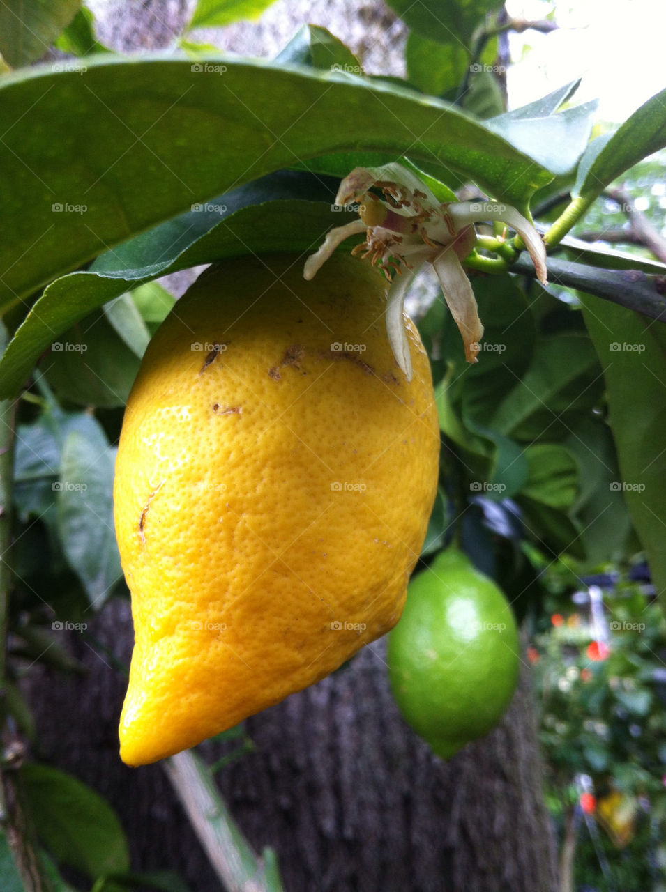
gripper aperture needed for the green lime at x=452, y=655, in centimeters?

That'd be about 4.3 cm.

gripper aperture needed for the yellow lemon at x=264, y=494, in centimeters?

That'd be about 5.9 cm.

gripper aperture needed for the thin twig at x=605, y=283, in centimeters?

That'd be about 0.6 cm.

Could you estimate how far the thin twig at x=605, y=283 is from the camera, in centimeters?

Around 18.1 cm.

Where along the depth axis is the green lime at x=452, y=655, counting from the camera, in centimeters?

Maybe 28.7 cm.

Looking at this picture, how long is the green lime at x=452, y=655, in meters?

About 0.068 m.

